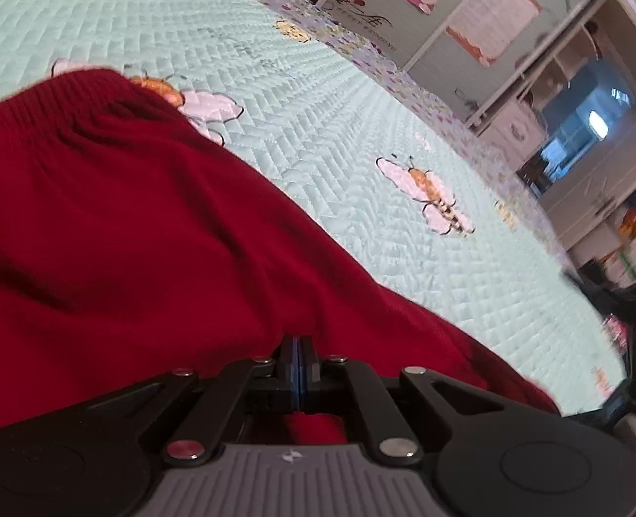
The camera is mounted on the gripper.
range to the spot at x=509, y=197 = 90 cm
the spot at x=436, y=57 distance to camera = 189 cm
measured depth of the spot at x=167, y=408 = 7 cm
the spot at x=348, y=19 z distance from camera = 186 cm
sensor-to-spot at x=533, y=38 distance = 166 cm
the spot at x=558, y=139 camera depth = 258 cm
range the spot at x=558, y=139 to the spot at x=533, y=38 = 125 cm
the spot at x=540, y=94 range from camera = 213 cm
